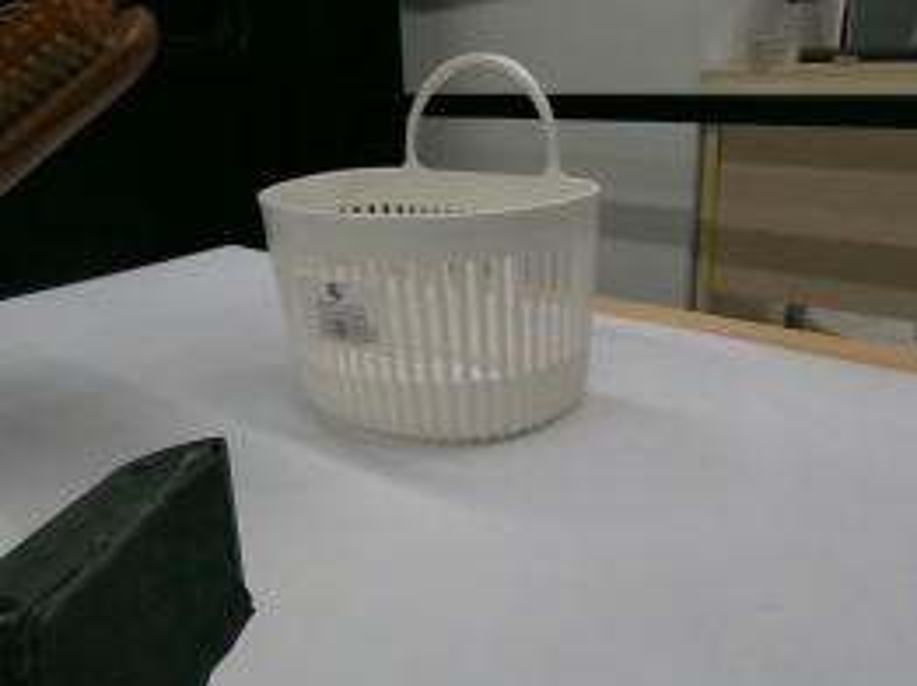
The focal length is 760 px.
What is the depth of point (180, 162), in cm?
149.9
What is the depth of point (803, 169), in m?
1.35
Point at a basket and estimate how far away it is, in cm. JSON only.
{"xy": [432, 260], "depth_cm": 29.5}
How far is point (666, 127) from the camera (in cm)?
145.7
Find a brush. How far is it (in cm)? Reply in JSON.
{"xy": [29, 75], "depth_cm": 28.8}
